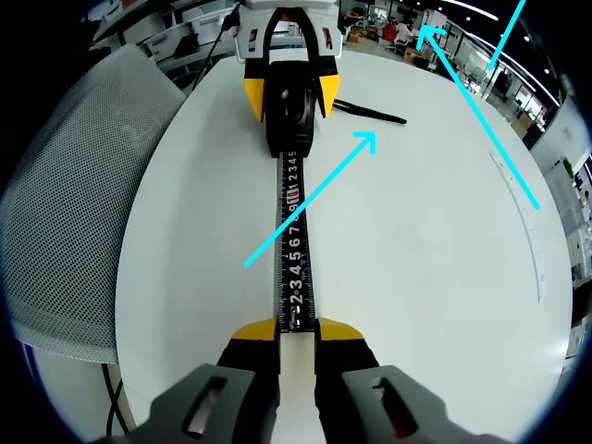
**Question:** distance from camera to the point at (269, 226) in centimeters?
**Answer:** 15.3 cm

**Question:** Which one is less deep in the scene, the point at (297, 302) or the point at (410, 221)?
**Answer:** the point at (297, 302)

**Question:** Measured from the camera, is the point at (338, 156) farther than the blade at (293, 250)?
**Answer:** yes

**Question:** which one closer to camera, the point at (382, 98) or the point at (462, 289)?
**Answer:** the point at (462, 289)

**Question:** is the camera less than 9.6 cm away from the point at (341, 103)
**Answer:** no

